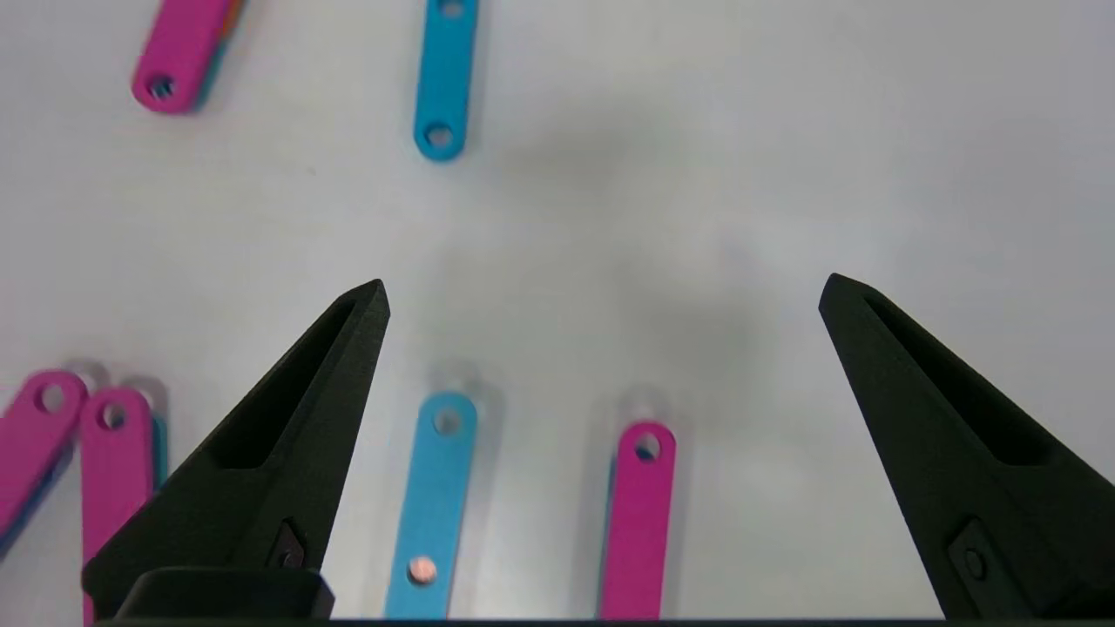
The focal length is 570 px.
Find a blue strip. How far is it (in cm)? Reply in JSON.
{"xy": [431, 516], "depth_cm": 18.9}
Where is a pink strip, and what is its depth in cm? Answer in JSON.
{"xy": [640, 484], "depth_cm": 19.4}
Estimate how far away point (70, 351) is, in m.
0.195
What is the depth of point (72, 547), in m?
0.190
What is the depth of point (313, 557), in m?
0.089
